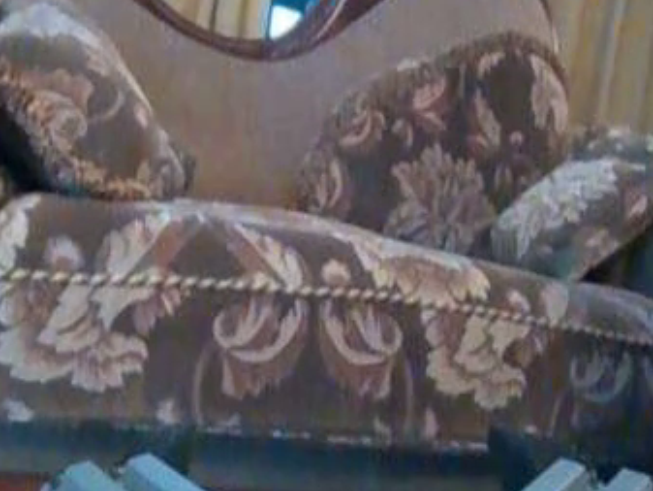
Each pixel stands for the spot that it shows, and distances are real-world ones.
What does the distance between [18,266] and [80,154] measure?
166 mm

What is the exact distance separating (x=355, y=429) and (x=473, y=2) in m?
1.384

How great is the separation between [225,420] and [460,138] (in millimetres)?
1031

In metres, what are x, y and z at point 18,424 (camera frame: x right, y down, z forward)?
(-0.446, 0.192, 0.896)

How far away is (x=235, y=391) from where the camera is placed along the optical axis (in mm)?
890

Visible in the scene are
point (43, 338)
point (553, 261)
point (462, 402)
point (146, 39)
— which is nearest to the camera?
point (43, 338)

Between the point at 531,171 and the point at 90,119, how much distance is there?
1.246 meters

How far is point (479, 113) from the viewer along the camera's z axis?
1731 millimetres

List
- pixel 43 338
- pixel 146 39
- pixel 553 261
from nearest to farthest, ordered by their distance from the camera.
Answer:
1. pixel 43 338
2. pixel 553 261
3. pixel 146 39

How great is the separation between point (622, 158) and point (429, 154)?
1.704ft

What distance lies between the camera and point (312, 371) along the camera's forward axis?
3.033 ft

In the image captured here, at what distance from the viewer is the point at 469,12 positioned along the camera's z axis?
198.6cm

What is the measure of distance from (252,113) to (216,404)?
0.989 m

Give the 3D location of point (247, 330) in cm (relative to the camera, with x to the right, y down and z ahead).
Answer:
(-11.4, 9.0, 89.5)

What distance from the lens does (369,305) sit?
3.131 feet

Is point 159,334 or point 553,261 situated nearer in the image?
point 159,334

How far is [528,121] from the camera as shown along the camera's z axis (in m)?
1.779

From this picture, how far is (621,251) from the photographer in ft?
4.658

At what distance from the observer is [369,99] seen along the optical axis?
5.412 feet

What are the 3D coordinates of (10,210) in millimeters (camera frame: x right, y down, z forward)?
(-447, -38, 873)

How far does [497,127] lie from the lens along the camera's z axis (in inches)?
68.58

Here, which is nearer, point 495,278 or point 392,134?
point 495,278

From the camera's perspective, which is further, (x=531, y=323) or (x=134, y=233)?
(x=531, y=323)
